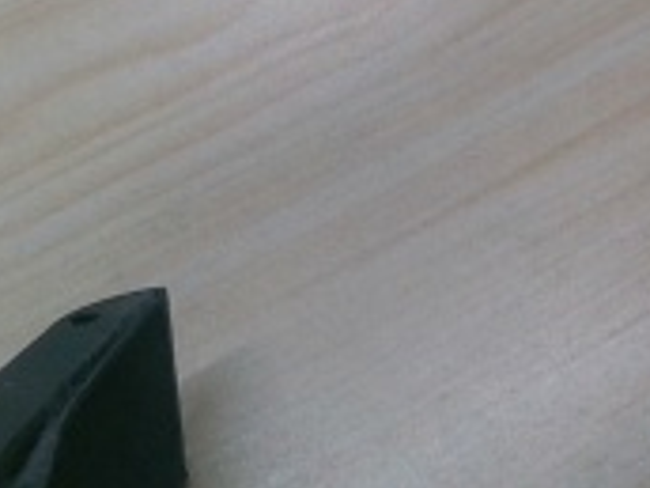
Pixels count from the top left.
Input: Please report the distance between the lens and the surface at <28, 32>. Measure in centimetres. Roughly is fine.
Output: 14
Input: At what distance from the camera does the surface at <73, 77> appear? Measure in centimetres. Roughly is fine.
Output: 14
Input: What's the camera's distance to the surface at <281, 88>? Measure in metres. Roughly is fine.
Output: 0.13
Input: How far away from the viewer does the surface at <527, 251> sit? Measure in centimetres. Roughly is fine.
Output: 11
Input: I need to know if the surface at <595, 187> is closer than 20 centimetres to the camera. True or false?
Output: True.
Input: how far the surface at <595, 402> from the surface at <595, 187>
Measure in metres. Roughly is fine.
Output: 0.03
